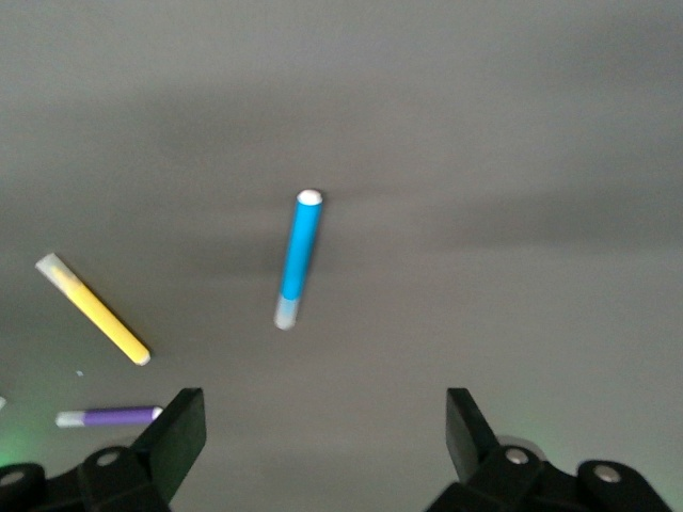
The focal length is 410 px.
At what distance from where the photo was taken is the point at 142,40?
24.3 cm

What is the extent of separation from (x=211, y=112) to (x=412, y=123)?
0.425 feet

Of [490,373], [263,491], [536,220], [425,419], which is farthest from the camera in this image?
[263,491]

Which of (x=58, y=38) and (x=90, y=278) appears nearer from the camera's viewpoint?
(x=58, y=38)

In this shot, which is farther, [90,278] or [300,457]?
[300,457]

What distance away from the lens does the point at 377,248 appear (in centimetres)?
32.0

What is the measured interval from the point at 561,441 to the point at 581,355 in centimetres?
14.4

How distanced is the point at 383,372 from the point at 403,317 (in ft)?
0.254

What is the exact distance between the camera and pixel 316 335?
0.381m

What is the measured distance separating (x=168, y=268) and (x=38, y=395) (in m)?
0.276

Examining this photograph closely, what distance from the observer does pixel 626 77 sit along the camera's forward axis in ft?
0.784

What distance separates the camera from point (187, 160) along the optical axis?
0.287 m

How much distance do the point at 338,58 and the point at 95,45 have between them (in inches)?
5.78

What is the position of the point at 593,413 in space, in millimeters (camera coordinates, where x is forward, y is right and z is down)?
(426, 260, 162)

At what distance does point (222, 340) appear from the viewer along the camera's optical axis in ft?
1.289

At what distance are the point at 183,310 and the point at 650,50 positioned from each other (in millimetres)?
386

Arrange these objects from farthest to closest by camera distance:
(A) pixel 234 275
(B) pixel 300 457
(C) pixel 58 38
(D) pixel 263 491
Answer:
(D) pixel 263 491 > (B) pixel 300 457 > (A) pixel 234 275 > (C) pixel 58 38

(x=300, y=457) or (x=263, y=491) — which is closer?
(x=300, y=457)

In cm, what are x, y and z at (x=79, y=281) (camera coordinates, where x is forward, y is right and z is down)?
(35.7, -23.1, 2.0)

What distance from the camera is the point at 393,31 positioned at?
0.233 metres

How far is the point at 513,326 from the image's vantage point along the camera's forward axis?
36.0 cm

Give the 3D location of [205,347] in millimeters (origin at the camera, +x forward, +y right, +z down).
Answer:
(400, -135, 87)

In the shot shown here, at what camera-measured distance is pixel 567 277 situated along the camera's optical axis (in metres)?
0.326
